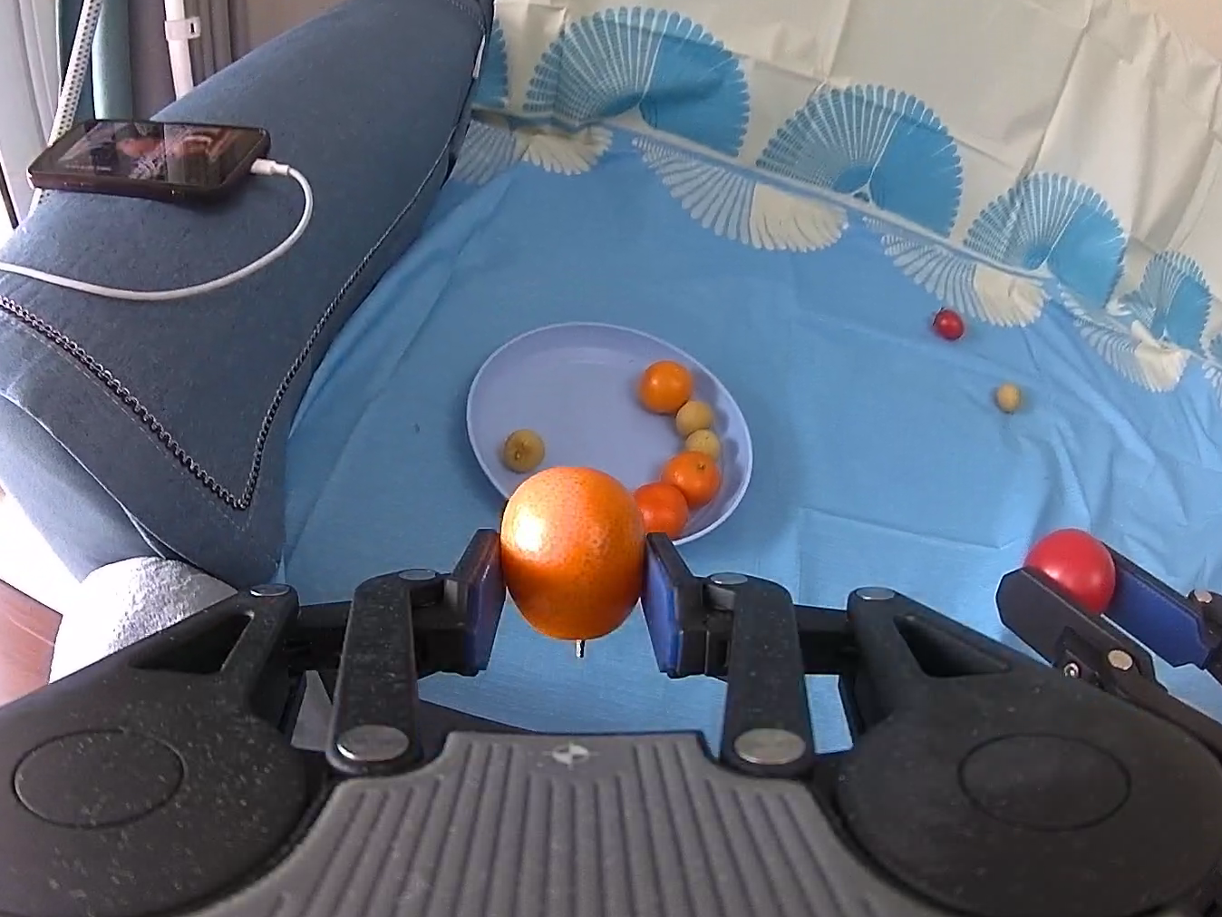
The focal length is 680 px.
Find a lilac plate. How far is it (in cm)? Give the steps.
Pixel: (561, 381)
Edges: (471, 387), (750, 461)
Size in pixels = √((750 − 471)² + (461 − 387)²) = 289 px
Actual size ≈ 19.9 cm
Depth = focal length × actual size ÷ size in pixels = 680 × 19.9 ÷ 289 = 46.8 cm
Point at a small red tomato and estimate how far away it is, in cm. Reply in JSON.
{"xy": [1071, 557], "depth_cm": 14.4}
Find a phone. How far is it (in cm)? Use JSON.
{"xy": [153, 160], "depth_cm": 33.0}
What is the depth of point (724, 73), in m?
0.693
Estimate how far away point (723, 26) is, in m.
0.666
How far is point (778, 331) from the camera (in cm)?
58.7
